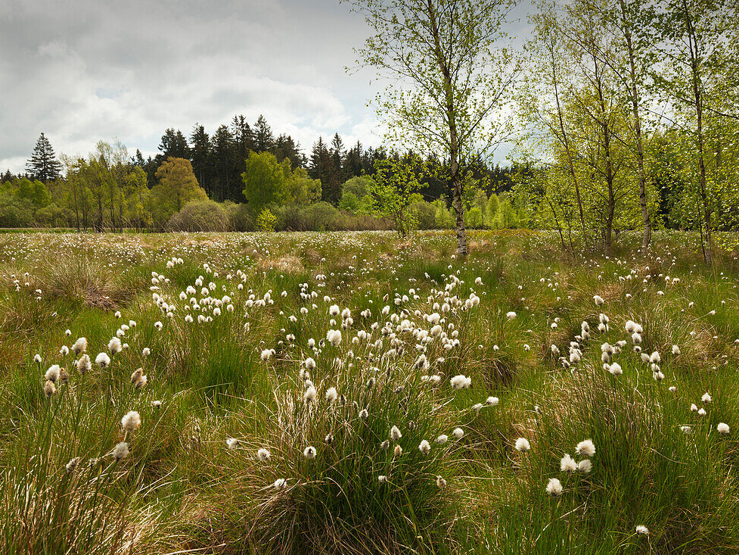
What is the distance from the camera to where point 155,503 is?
1.65 m

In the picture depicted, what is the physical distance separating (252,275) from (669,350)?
7216 millimetres

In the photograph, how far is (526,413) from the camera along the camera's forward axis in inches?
99.6

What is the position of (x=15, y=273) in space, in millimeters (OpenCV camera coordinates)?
(-6903, -74, 6629)

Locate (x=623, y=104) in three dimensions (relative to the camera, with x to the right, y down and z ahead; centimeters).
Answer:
(867, -590, 1037)

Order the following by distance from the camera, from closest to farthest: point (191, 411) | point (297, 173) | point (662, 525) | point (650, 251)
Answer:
point (662, 525)
point (191, 411)
point (650, 251)
point (297, 173)

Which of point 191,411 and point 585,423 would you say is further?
point 191,411

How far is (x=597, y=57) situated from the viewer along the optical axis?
1153 centimetres

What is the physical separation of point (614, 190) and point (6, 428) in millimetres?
18202

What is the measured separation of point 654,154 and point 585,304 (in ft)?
25.4

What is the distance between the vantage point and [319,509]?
1.71 m

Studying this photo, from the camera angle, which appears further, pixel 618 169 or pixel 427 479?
pixel 618 169

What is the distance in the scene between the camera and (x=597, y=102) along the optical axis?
11265 millimetres

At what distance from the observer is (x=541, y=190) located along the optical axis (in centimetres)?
1293

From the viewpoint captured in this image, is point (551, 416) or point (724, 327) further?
point (724, 327)

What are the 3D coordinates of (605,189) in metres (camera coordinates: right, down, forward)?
(10.11, -3.75, 13.05)

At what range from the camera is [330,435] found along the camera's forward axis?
5.58 feet

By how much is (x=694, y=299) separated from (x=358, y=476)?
7042 mm

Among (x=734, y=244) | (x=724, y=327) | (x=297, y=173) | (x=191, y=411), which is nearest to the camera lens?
(x=191, y=411)

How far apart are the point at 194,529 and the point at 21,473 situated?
2.68 feet

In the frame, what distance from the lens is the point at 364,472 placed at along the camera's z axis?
1.72 meters

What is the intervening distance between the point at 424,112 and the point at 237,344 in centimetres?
1196

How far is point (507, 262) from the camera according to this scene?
32.2 feet
